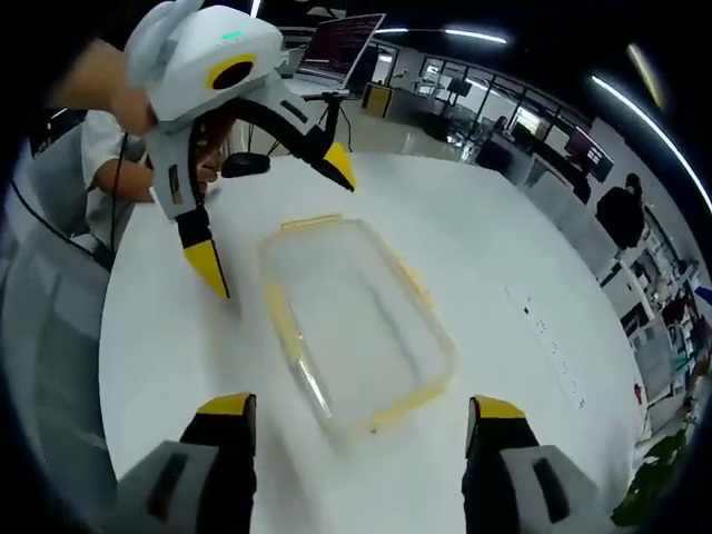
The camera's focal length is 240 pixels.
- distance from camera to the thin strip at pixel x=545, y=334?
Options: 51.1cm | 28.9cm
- 28.9cm
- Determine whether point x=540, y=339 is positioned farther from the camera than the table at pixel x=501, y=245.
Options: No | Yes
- No
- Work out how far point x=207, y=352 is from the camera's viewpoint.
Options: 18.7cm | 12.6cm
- 18.7cm
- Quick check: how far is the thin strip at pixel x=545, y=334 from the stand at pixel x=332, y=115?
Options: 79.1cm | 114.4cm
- 79.1cm
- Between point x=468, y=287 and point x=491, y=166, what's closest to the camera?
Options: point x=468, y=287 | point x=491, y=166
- point x=468, y=287
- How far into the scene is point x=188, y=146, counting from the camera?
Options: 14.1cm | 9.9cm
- 9.9cm
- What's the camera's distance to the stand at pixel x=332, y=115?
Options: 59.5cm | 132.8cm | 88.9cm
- 59.5cm
